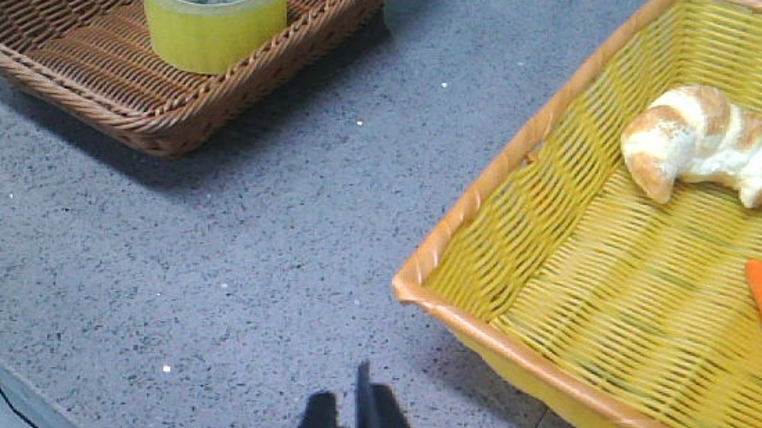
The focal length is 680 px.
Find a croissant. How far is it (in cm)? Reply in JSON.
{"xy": [693, 136], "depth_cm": 42.6}
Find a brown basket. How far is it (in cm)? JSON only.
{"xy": [53, 15], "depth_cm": 55.5}
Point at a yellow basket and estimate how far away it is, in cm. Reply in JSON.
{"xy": [603, 298], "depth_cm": 38.8}
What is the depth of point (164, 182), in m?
0.465
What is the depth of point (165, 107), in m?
0.412
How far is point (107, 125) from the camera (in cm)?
41.3
